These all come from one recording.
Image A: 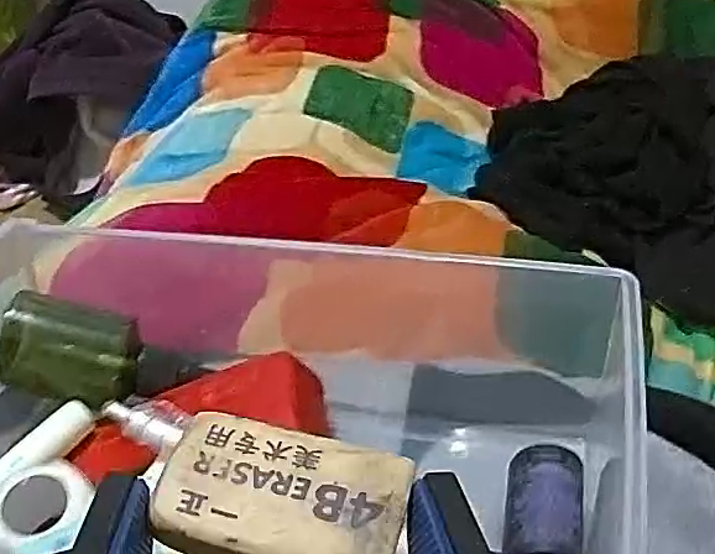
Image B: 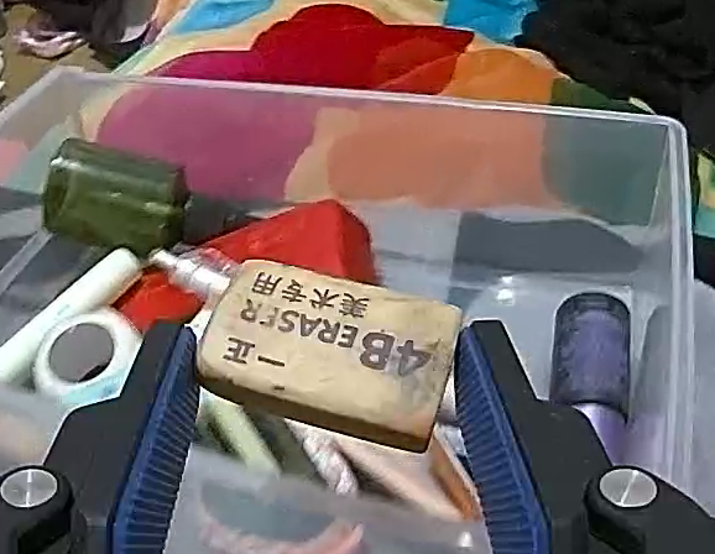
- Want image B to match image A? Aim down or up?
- Up.
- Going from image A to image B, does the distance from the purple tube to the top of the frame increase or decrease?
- Decrease.
